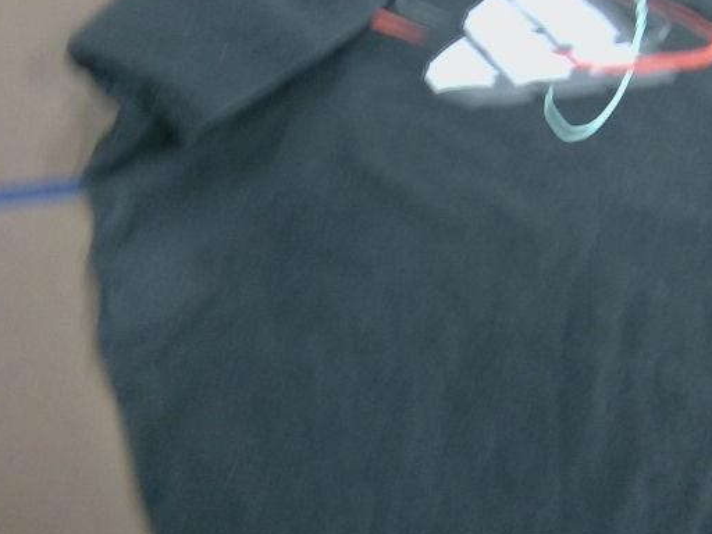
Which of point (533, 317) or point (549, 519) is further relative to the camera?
point (533, 317)

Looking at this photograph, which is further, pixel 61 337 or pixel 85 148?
pixel 85 148

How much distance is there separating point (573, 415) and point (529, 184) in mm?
126

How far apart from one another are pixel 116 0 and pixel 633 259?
0.314 metres

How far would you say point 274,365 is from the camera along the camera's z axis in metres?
0.288

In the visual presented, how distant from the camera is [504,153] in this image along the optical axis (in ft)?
1.172

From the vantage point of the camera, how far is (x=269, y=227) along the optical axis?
31.8 cm

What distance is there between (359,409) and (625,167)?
217 millimetres

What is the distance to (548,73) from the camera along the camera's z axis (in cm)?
39.6

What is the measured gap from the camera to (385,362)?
0.300m

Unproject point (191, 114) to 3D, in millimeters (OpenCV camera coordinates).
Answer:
(-82, -76, 326)

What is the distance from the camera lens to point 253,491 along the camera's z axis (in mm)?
266

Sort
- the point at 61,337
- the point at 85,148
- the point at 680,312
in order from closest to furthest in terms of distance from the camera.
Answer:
1. the point at 61,337
2. the point at 85,148
3. the point at 680,312

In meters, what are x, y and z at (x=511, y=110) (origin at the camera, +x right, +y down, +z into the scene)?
(0.091, -0.092, 0.378)

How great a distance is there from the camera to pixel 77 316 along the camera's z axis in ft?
0.944

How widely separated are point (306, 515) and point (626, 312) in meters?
0.196

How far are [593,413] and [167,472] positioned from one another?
0.200 metres

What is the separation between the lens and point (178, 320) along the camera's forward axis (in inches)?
11.40

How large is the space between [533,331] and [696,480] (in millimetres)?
106

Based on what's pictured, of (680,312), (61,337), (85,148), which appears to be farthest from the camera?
(680,312)

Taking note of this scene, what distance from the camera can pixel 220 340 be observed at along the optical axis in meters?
0.289

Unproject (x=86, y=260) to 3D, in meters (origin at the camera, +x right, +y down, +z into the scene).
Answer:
(-0.122, -0.003, 0.298)

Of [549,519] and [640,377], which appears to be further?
[640,377]
